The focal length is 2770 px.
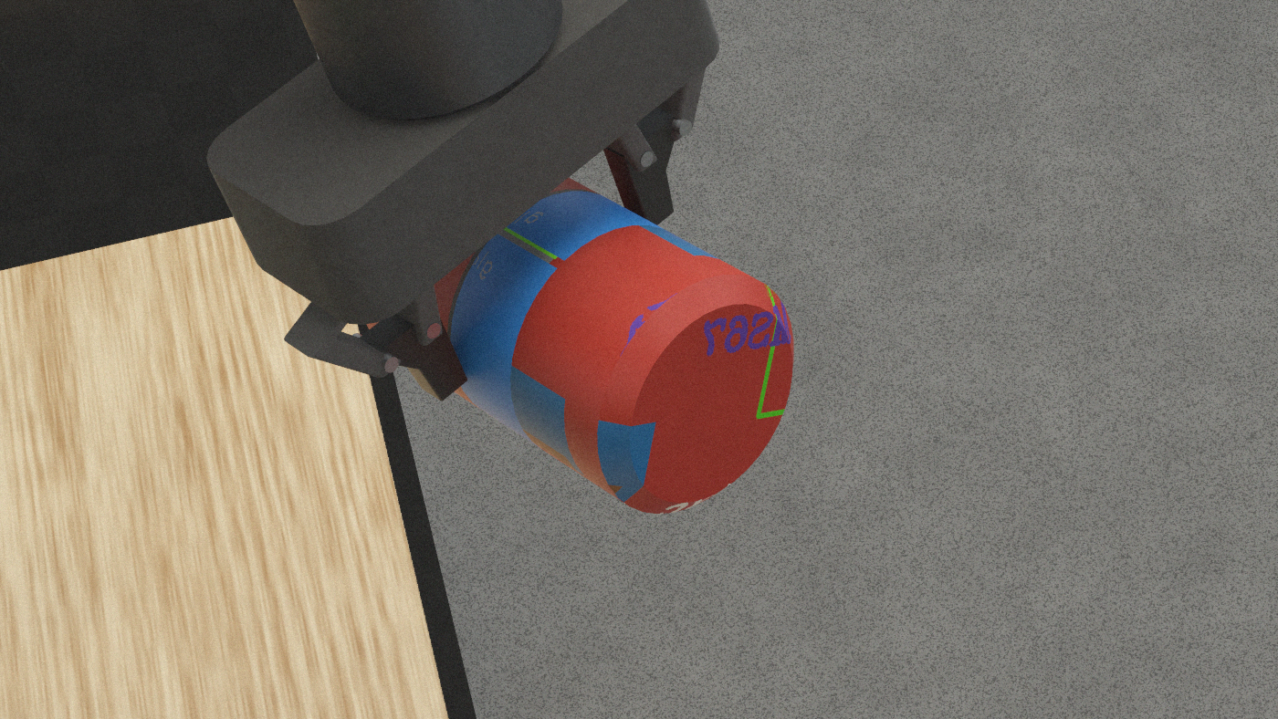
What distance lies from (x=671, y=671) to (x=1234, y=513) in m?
0.40

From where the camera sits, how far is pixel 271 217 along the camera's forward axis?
27.21 inches

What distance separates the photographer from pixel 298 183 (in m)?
0.69

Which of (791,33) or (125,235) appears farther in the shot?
(791,33)

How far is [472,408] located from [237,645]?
36.96 inches

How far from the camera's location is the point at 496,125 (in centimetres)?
69.5

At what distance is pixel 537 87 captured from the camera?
699 millimetres

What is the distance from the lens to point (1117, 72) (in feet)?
7.12

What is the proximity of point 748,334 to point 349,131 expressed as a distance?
11.8 cm

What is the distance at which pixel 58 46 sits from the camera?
1293 millimetres

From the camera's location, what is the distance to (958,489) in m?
1.92

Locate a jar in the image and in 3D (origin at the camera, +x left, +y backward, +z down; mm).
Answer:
[620,349], at (5, -712, -2)

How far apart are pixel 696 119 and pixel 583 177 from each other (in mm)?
104

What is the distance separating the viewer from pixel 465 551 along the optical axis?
1.92 metres

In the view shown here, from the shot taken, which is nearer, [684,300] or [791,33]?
[684,300]

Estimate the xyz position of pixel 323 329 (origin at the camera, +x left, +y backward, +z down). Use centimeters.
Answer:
(8.2, -71.9, -0.8)

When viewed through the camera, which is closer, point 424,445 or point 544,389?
point 544,389

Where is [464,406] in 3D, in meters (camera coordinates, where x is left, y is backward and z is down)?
(0.127, -2.008, 0.034)
